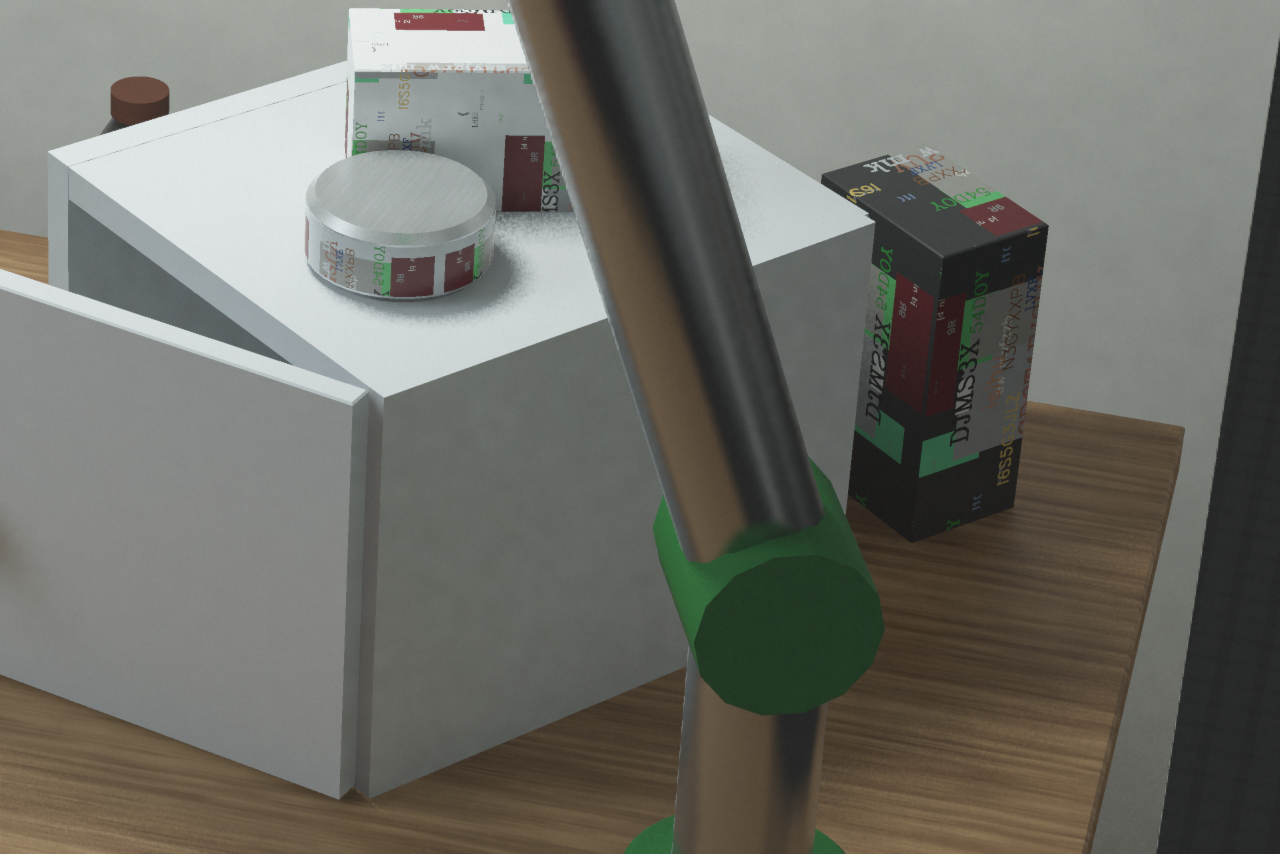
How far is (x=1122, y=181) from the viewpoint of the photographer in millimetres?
2581

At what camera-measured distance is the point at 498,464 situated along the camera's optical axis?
2.02 m

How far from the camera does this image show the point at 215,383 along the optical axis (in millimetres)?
1978

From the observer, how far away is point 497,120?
2072 millimetres

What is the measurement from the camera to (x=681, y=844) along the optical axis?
1952 mm

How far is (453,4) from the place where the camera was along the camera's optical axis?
2618 mm

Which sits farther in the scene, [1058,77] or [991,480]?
[1058,77]

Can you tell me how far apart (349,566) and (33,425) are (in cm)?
16.4

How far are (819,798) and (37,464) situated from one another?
15.20 inches

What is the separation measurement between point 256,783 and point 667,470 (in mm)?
326

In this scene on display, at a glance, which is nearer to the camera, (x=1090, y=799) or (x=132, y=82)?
(x=1090, y=799)

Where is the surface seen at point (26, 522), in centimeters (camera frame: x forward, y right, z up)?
(207.1, -27.8, -4.3)

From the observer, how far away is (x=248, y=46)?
2.66m

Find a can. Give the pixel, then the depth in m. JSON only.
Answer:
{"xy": [399, 225], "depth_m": 2.010}

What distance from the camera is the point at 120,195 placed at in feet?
6.86

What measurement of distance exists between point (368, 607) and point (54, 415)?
16.6 cm

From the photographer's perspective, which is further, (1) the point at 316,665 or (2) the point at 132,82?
(2) the point at 132,82

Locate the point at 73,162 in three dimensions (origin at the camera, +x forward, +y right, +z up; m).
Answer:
(2.112, -0.262, 0.122)
